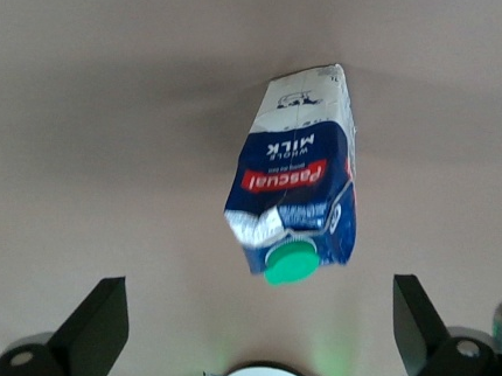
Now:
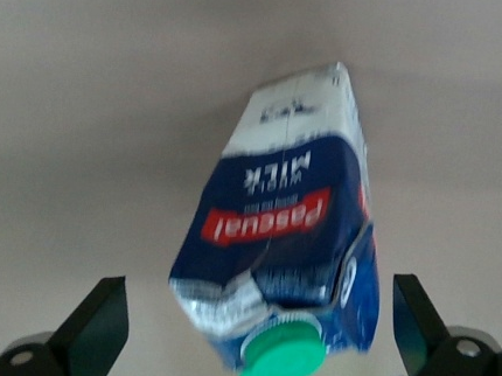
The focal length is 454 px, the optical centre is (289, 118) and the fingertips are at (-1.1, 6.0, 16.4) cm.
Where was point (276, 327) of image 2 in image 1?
[289, 243]
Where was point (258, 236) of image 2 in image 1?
[278, 187]
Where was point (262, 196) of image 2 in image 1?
[280, 162]
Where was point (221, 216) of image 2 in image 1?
[253, 174]
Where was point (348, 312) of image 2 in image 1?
[334, 238]
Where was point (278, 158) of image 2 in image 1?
[291, 136]
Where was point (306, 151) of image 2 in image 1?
[311, 133]
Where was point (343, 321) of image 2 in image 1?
[331, 243]
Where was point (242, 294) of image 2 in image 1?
[270, 221]
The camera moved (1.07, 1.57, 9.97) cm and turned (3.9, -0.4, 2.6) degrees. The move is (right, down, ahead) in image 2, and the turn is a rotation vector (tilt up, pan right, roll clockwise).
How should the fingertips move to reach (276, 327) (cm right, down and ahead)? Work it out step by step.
Match in image 1: (289, 243)
Lens distortion: small
Without the rotation = (289, 243) rotated by (-3.9, 0.4, -2.6) degrees = (299, 277)
Disparity in y = 277 − 327 = -50 px
Pixels from centre = 277 − 118 = 159 px
Depth = (focal length × move down − pixels from centre × move ahead) ÷ disparity = (454 × 1.57 − 159 × 9.97) ÷ (-50) = (712.78 − 1585.23) ÷ (-50) = -872.45 ÷ (-50) = 17.4 cm
Right of the camera = (x − centre x) × depth ÷ focal length = (276 − 289) × 17.4 ÷ 454 = -0.5 cm
Down from the camera = (y − centre y) × depth ÷ focal length = (327 − 118) × 17.4 ÷ 454 = 8.0 cm
Offset = (right, down, depth) − fingertips = (-0.5, 8.0, 17.4) − (-1.1, 6.0, 16.4) = (0.6, 2.0, 1.0) cm
Is that point where the fingertips would close? no
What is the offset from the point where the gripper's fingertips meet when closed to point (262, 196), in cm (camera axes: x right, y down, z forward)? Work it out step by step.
Match in image 1: (280, 162)
Lens distortion: small
Without the rotation = (280, 162) rotated by (-3.9, 0.4, -2.6) degrees = (286, 194)
Disparity in x = 286 − 262 = 24 px
Pixels from centre = 286 − 289 = -3 px
Depth = (focal length × move right − pixels from centre × move ahead) ÷ disparity = (454 × 1.07 − (-3) × 9.97) ÷ 24 = (485.78 − (-29.91)) ÷ 24 = 515.69 ÷ 24 = 21.5 cm
Right of the camera = (x − centre x) × depth ÷ focal length = (262 − 289) × 21.5 ÷ 454 = -1.3 cm
Down from the camera = (y − centre y) × depth ÷ focal length = (196 − 118) × 21.5 ÷ 454 = 3.7 cm
Offset = (right, down, depth) − fingertips = (-1.3, 3.7, 21.5) − (-1.1, 6.0, 16.4) = (-0.2, -2.3, 5.1) cm
Is that point where the fingertips would close? no
